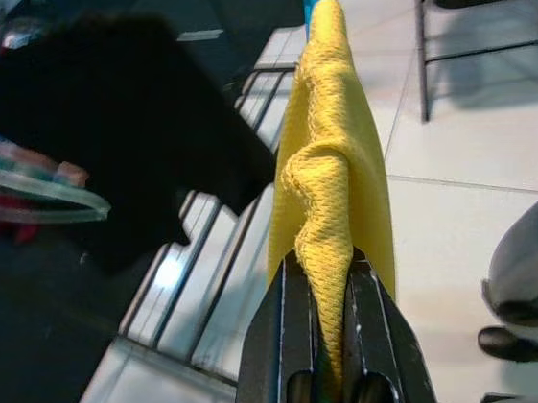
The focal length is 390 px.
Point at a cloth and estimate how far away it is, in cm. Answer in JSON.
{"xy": [330, 185], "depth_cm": 8.7}
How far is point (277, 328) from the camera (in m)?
0.069
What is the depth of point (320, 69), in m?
0.117
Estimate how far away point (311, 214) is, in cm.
8.5
